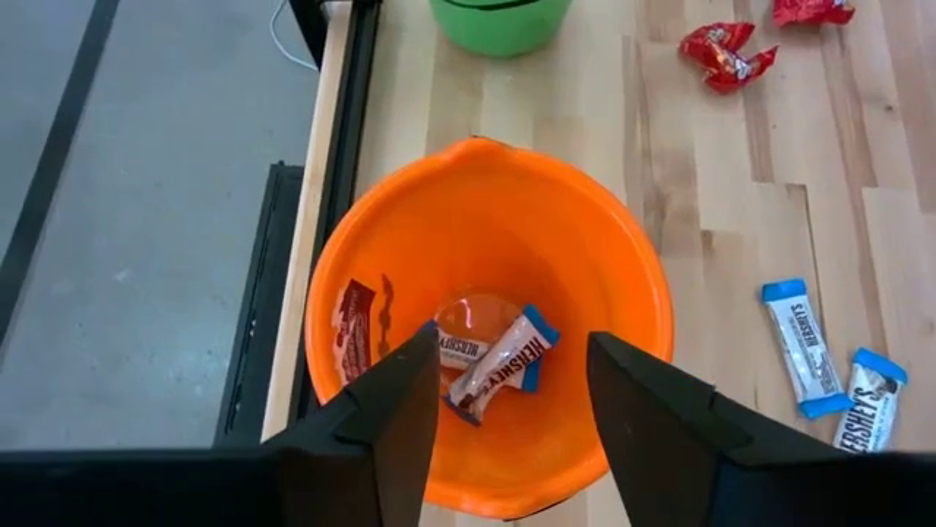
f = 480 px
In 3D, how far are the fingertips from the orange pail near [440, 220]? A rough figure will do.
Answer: 17 centimetres
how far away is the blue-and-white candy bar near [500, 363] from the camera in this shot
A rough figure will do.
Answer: 30 centimetres
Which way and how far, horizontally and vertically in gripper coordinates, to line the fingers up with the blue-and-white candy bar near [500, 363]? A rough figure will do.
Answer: right by 1 centimetre / down by 10 centimetres
